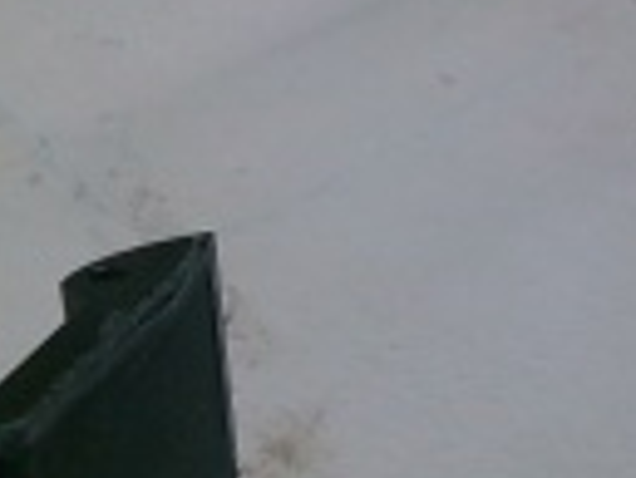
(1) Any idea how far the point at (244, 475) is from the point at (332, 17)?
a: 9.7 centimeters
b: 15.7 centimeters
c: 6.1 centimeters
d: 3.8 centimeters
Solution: b
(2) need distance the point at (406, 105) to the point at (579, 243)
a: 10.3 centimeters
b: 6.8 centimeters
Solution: b
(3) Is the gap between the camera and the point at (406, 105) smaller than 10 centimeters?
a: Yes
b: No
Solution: b
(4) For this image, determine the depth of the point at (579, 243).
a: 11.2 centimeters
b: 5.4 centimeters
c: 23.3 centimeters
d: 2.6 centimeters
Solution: c
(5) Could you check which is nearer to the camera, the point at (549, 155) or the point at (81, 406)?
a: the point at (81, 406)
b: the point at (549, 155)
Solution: a
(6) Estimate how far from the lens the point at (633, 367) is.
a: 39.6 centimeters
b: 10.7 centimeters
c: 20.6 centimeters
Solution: c
